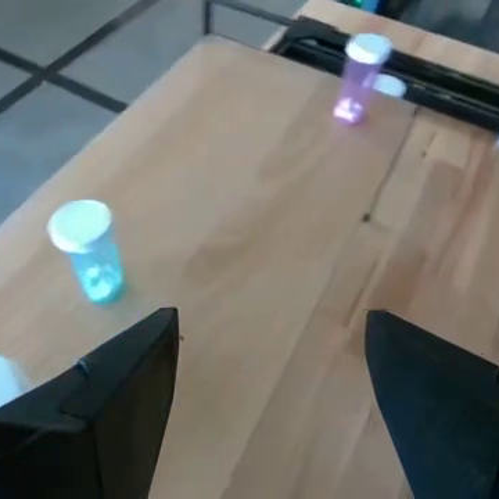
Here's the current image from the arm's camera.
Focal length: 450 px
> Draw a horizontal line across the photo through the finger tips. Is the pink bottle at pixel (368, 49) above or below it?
above
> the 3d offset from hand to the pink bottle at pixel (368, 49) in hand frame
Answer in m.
0.076 right / 0.083 up / 0.239 forward
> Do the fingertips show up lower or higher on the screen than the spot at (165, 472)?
higher
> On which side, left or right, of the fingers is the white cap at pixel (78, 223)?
left
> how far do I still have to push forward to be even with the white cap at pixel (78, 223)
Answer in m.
0.102
